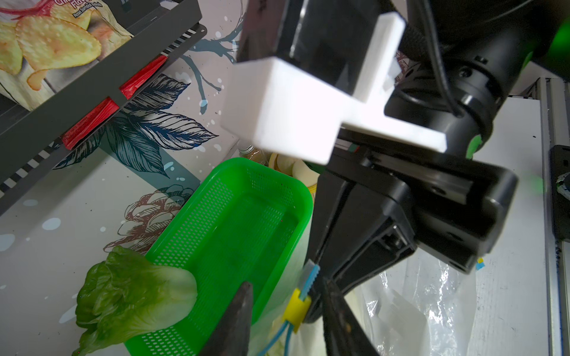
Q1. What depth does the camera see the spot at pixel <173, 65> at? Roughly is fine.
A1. 20 inches.

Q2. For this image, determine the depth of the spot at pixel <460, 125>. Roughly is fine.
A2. 4 inches.

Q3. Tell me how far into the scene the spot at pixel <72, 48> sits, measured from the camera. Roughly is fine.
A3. 9 inches.

